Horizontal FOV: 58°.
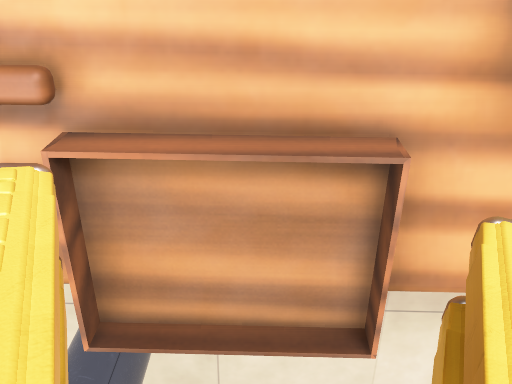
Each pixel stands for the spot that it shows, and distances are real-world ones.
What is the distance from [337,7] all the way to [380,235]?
0.119 m

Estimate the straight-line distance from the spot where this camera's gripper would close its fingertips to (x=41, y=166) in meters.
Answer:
0.069

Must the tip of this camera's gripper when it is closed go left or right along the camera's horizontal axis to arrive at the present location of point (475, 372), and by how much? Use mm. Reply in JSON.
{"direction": "right", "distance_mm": 40}

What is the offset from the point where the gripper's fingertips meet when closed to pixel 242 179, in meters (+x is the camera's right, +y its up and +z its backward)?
(-0.009, 0.025, -0.096)

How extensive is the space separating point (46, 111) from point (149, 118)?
0.052 metres

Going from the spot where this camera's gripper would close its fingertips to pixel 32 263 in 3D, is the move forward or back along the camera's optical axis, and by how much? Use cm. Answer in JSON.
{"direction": "back", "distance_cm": 5.2}

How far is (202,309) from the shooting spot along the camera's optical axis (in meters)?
0.282

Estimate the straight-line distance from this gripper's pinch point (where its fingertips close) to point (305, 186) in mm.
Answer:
102

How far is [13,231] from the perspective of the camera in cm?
10.1

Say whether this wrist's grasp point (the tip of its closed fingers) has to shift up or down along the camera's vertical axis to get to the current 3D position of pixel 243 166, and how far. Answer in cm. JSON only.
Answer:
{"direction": "up", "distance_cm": 3.1}

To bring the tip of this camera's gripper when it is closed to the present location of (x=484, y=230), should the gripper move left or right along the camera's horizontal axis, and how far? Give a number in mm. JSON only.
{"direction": "right", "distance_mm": 62}

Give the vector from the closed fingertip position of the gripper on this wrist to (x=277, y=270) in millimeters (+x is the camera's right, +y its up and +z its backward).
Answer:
(11, -27, -122)

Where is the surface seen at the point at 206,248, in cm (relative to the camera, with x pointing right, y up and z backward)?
(-2.8, -3.2, -26.2)

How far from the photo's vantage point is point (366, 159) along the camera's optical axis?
0.695 ft

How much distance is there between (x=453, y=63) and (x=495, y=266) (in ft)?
0.440

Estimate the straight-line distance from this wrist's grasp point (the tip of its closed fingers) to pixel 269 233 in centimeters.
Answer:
11.1

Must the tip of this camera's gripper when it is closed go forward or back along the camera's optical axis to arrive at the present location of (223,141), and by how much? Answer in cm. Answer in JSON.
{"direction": "forward", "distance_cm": 8.1}

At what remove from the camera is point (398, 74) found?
8.65 inches

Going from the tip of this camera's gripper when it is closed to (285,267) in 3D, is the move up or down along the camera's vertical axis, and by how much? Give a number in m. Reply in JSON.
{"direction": "down", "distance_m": 0.025}

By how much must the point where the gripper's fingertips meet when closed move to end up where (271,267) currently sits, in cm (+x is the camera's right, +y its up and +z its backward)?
(0.7, -2.5, -12.1)
